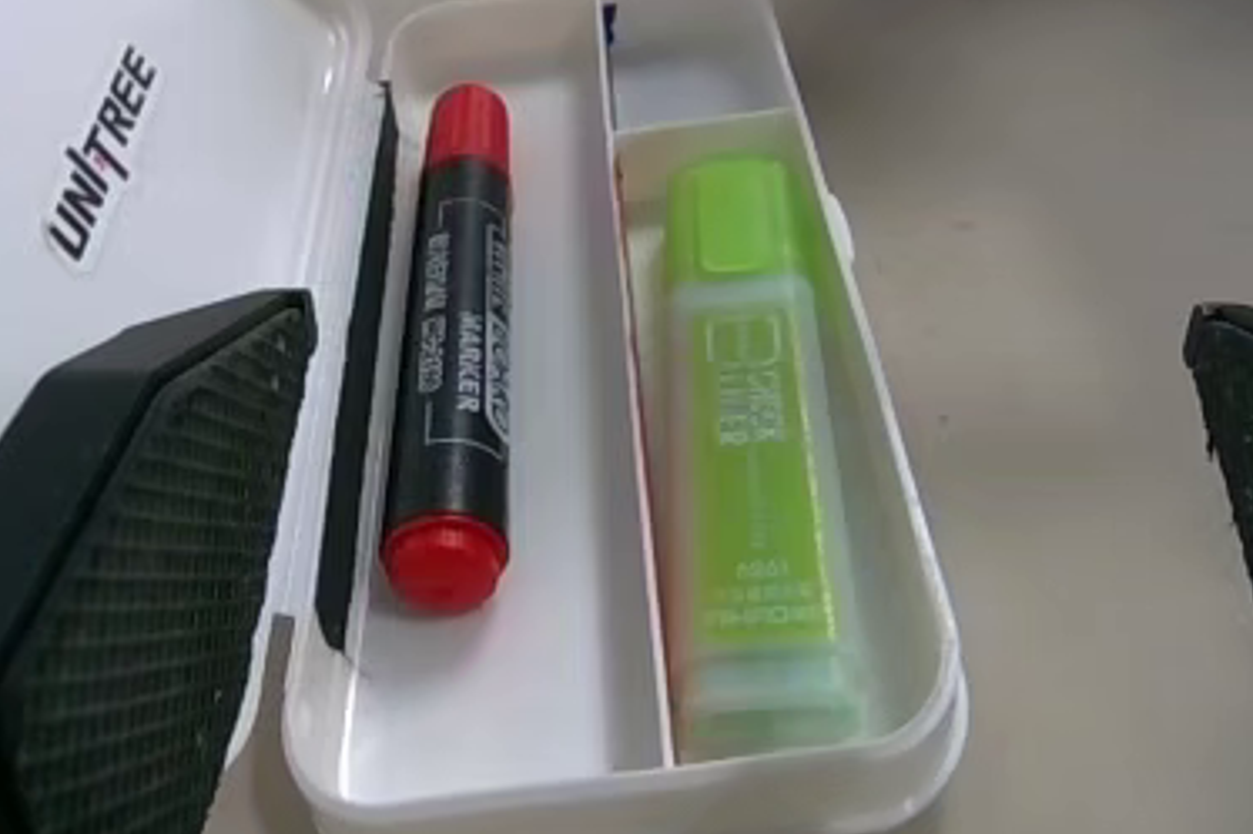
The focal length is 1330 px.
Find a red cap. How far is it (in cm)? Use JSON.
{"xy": [447, 557], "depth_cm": 18.8}
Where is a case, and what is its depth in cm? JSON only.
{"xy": [75, 102], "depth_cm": 20.9}
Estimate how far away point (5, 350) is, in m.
0.174
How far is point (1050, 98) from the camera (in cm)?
28.2
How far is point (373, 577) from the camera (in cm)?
20.2
